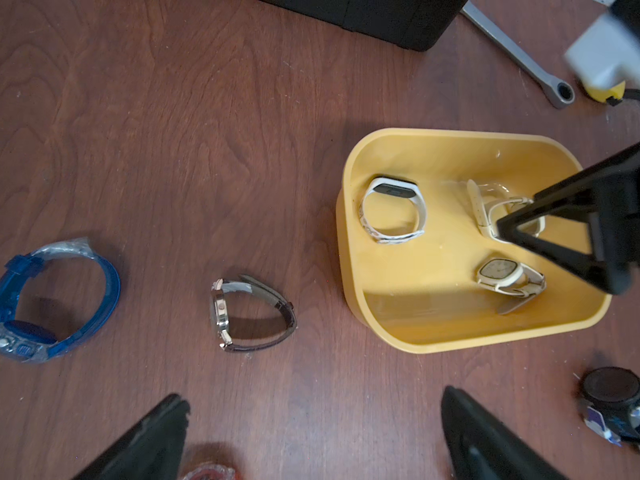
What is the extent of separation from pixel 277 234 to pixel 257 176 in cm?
5.5

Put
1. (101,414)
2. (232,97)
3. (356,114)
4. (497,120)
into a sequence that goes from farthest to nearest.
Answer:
(497,120) > (356,114) > (232,97) > (101,414)

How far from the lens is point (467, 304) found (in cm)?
27.3

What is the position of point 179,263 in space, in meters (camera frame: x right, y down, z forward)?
(-0.117, 0.018, 0.223)

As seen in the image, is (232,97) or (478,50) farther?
(478,50)

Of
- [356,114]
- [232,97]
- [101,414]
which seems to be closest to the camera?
[101,414]

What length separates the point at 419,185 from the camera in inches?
11.31

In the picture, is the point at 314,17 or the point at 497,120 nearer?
the point at 314,17

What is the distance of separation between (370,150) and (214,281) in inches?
6.69

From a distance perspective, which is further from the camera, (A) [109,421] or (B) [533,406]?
(B) [533,406]

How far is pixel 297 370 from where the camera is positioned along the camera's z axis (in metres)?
0.227

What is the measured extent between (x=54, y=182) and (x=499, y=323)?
0.397 metres

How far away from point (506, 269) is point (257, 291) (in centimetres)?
24.4

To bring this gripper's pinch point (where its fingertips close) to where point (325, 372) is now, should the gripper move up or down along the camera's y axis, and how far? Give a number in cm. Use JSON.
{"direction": "down", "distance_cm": 5.6}

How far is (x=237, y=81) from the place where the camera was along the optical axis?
0.877 ft

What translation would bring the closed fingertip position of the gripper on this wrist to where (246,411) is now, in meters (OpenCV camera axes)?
(-0.059, 0.077, 0.119)

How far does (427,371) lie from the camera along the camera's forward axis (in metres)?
0.251

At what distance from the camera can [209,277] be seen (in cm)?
22.6

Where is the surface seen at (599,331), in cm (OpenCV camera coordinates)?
(31.7, 9.7, 30.3)

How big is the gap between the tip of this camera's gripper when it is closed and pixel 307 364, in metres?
0.145

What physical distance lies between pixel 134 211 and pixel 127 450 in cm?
20.4

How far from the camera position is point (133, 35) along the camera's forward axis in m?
0.253

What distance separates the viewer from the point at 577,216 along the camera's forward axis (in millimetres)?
202

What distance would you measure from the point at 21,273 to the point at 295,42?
0.301 metres

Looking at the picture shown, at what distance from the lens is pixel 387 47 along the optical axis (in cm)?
31.6

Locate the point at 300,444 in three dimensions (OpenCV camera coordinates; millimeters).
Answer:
(-16, 156, 217)

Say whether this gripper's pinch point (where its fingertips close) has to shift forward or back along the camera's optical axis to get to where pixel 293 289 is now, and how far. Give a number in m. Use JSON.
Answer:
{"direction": "forward", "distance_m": 0.145}
